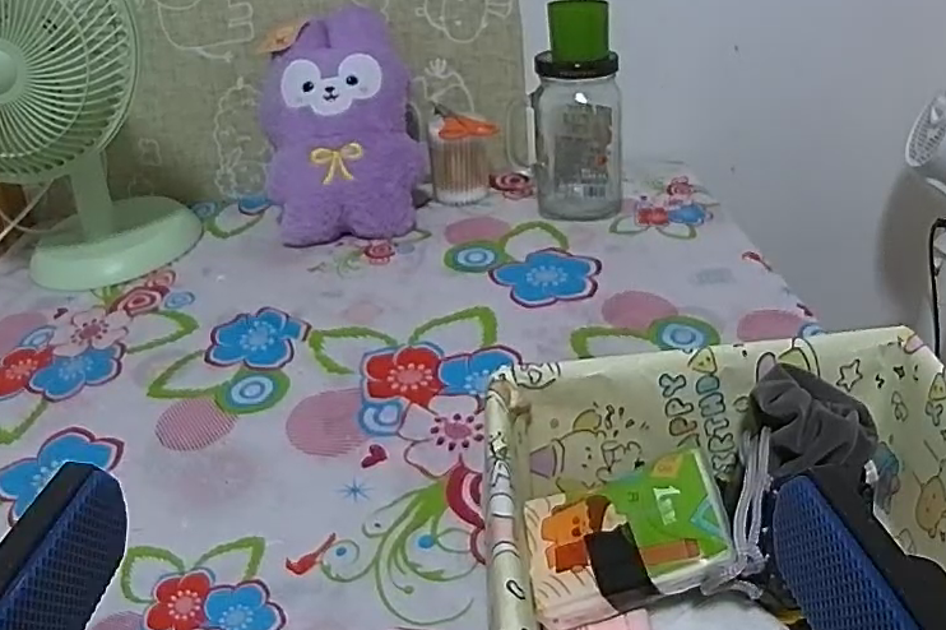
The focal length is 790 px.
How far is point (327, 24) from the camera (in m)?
0.71
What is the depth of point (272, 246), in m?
0.68
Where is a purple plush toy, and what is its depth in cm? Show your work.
Location: (337, 128)
Edges: (264, 134), (408, 117)
Size in pixels = √((408 - 264)² + (134 - 117)²) = 145 px
True size ≈ 12.8 cm
Distance = focal length · true size / size in pixels = 790 · 12.8 / 145 = 69.7 cm
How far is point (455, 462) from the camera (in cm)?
40.9
